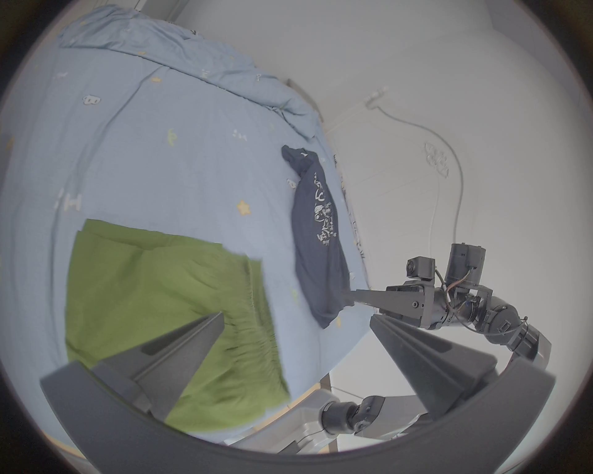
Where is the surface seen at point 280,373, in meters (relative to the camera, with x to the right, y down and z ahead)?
(-0.034, 0.284, 0.268)

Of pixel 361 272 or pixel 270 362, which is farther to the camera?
pixel 361 272

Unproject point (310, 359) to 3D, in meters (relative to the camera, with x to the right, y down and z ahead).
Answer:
(0.034, 0.311, 0.345)

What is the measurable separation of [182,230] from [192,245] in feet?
0.11

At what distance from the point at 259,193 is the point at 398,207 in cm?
68.7

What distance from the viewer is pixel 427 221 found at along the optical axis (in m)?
0.61

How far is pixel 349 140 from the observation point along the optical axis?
37.85 inches

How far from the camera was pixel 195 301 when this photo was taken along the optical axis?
0.21 m

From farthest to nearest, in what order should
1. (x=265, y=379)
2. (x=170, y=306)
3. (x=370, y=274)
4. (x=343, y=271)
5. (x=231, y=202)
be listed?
(x=370, y=274) → (x=343, y=271) → (x=231, y=202) → (x=265, y=379) → (x=170, y=306)

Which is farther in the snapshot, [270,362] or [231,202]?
[231,202]

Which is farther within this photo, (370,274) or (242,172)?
(370,274)

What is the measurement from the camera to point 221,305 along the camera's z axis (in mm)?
237

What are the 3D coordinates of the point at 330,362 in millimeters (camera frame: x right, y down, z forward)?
(100, 373, 391)

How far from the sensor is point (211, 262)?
0.25 meters

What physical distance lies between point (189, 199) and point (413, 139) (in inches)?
41.53

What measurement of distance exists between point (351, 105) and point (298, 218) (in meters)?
1.18

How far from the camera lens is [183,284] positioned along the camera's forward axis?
20.4cm

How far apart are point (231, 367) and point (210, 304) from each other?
112 mm

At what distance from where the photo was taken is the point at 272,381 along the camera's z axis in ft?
0.79

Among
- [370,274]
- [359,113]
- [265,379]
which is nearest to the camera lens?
[265,379]

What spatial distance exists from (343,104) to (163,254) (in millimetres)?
1557

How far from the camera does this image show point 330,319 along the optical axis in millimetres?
411

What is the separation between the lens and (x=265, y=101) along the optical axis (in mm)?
546
